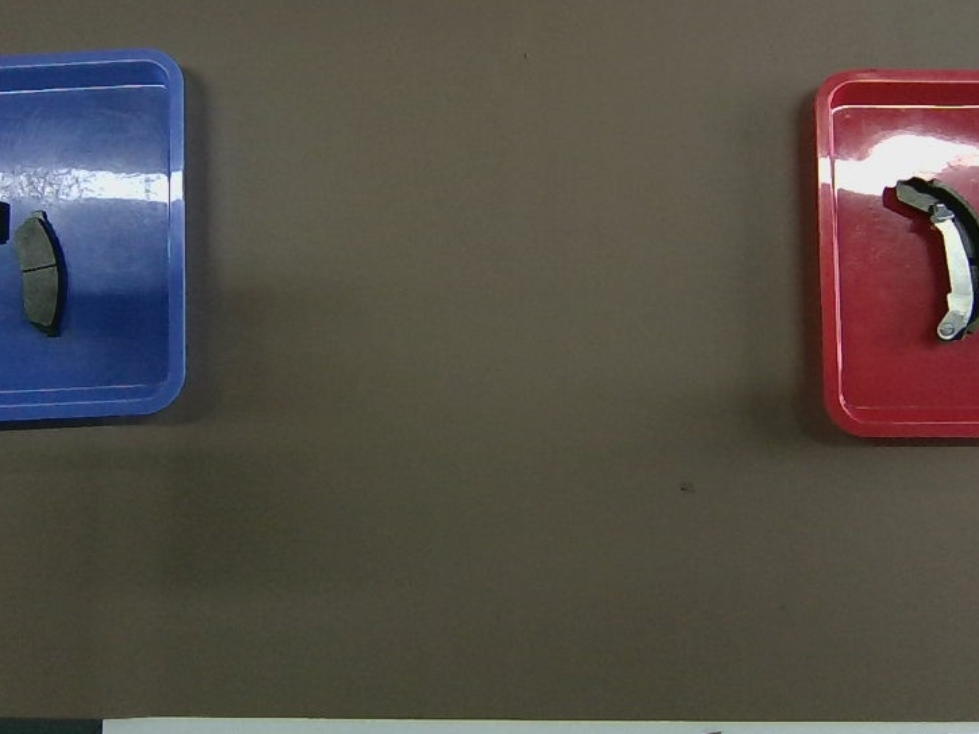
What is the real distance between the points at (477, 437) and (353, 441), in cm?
11.3
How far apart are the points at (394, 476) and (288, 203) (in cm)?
27.3
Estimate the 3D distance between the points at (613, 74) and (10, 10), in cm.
58.1
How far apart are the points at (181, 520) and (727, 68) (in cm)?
65.5
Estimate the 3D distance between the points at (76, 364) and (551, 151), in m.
0.478
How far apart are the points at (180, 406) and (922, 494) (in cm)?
67.7
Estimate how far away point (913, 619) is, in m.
0.817
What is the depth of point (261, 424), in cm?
84.3
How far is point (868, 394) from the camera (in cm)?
84.1
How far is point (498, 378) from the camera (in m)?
0.845
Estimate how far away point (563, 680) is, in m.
0.814
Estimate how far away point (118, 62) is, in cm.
85.1
